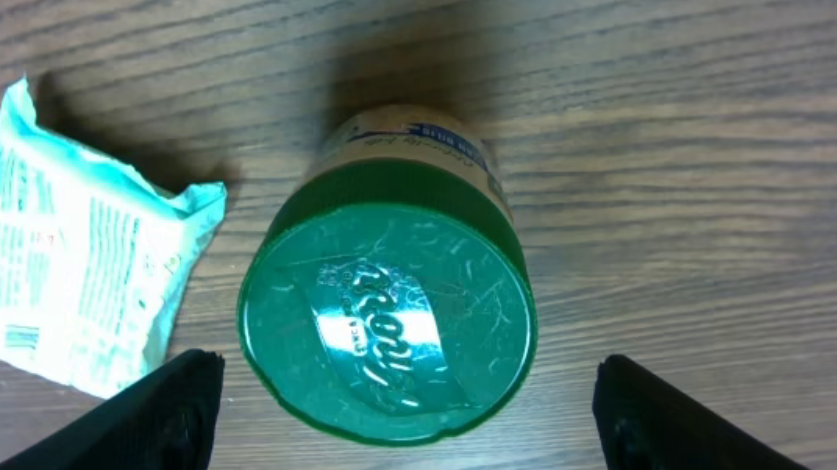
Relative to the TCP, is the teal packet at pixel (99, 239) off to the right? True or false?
false
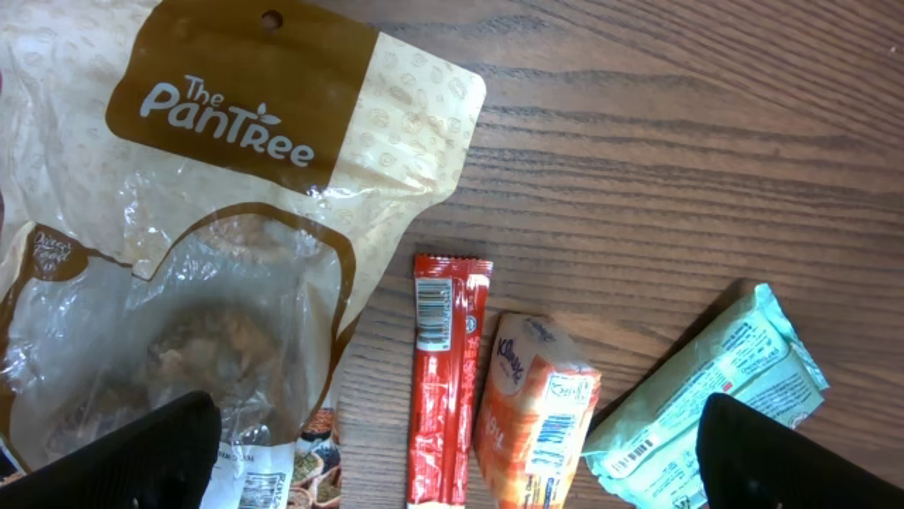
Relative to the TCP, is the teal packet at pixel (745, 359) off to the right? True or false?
true
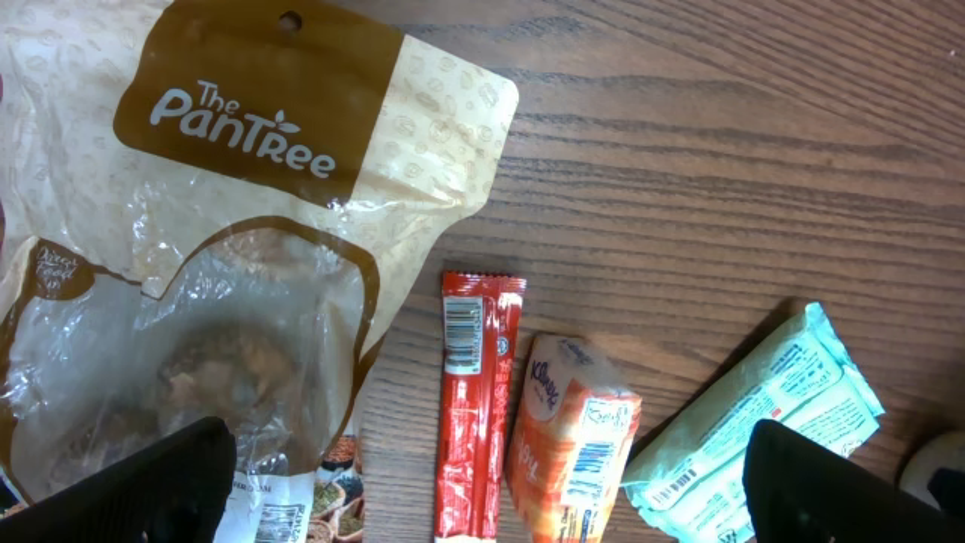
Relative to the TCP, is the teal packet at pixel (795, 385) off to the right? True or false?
true
